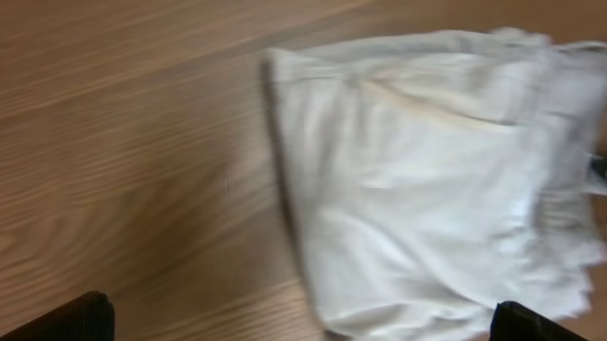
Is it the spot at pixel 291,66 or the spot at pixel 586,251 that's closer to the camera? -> the spot at pixel 291,66
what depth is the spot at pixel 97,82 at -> 33.3 cm
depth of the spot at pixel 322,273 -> 32.7 cm
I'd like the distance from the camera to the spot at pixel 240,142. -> 34.9 cm
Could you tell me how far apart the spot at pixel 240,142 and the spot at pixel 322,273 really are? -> 13.2 cm
